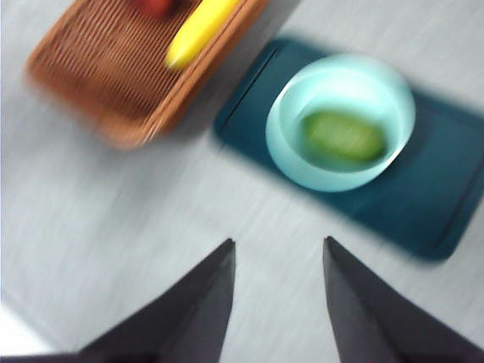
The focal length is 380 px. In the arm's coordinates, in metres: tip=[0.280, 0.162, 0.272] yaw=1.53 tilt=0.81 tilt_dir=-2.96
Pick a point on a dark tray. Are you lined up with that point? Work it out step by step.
Dark tray: pixel (421, 202)
Where the gripper would land if lowered vertically: (337, 300)
Error right in the picture: about 0.083 m
Error up in the picture: about 0.084 m
Picture right, in the arm's axes = (cos(yaw), sin(yaw)) = (cos(1.53), sin(1.53)) = (0.041, 0.999)
Picture up, in the arm's axes = (-sin(yaw), cos(yaw)) = (-0.999, 0.041)
Move = error right * picture right + error up * picture up = 0.083 * (0.041, 0.999) + 0.084 * (-0.999, 0.041) = (-0.081, 0.086) m
Goal = tip + move = (0.280, 0.162) + (-0.081, 0.086) = (0.199, 0.248) m
Distance to move = sqrt((-0.081)^2 + 0.086^2) = 0.118 m
Lined up (within 0.02 m)? 0.118 >= 0.02, so no
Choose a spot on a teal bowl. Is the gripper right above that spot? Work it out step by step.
Teal bowl: pixel (347, 83)
Where the gripper would land if lowered vertically: (337, 300)
Error right in the picture: about 0.024 m
Error up in the picture: about 0.189 m
Picture right, in the arm's axes = (cos(yaw), sin(yaw)) = (cos(1.53), sin(1.53)) = (0.041, 0.999)
Picture up, in the arm's axes = (-sin(yaw), cos(yaw)) = (-0.999, 0.041)
Move = error right * picture right + error up * picture up = 0.024 * (0.041, 0.999) + 0.189 * (-0.999, 0.041) = (-0.188, 0.032) m
Goal = tip + move = (0.280, 0.162) + (-0.188, 0.032) = (0.092, 0.194) m
Distance to move = sqrt((-0.188)^2 + 0.032^2) = 0.191 m
Lined up (within 0.02 m)? 0.191 >= 0.02, so no
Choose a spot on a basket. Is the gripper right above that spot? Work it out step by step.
Basket: pixel (98, 62)
Where the gripper would land if lowered vertically: (337, 300)
Error right in the picture: about -0.265 m
Error up in the picture: about 0.267 m
Picture right, in the arm's axes = (cos(yaw), sin(yaw)) = (cos(1.53), sin(1.53)) = (0.041, 0.999)
Picture up, in the arm's axes = (-sin(yaw), cos(yaw)) = (-0.999, 0.041)
Move = error right * picture right + error up * picture up = -0.265 * (0.041, 0.999) + 0.267 * (-0.999, 0.041) = (-0.278, -0.254) m
Goal = tip + move = (0.280, 0.162) + (-0.278, -0.254) = (0.002, -0.092) m
Distance to move = sqrt((-0.278)^2 + (-0.254)^2) = 0.377 m
Lined up (within 0.02 m)? 0.377 >= 0.02, so no
